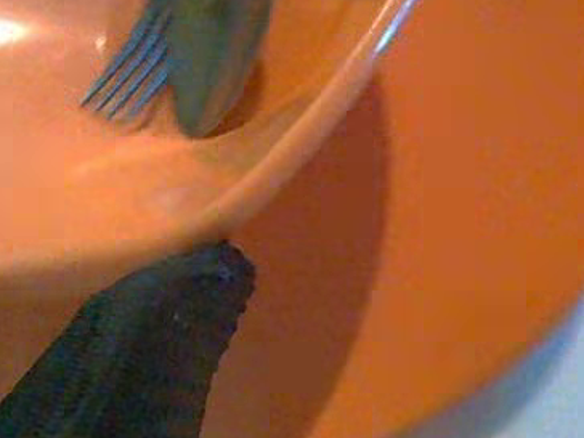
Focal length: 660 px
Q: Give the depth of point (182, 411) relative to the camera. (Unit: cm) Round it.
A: ~8cm
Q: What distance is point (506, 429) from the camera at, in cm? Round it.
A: ~14cm
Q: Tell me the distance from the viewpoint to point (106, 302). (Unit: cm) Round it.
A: ~8cm
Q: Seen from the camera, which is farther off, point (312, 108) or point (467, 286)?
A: point (467, 286)
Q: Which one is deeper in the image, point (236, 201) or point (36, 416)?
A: point (236, 201)
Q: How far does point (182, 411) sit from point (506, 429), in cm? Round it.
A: ~9cm
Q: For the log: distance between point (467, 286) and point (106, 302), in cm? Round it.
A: ~9cm
